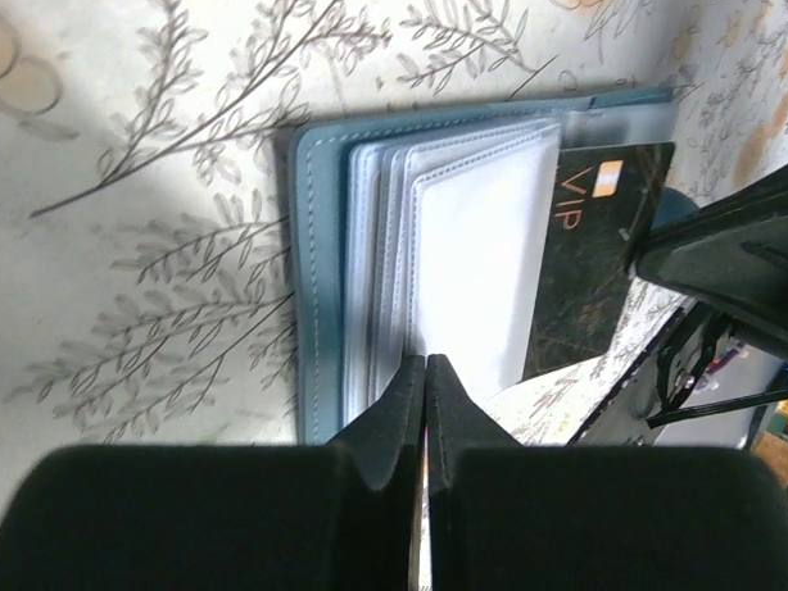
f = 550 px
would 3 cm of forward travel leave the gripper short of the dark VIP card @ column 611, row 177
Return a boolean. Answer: true
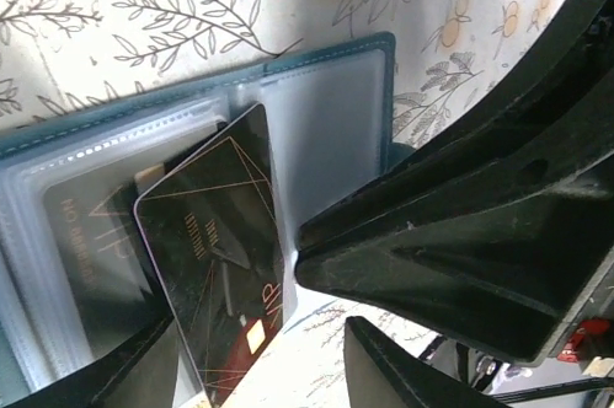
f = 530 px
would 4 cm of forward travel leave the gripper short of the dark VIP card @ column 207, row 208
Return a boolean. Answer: false
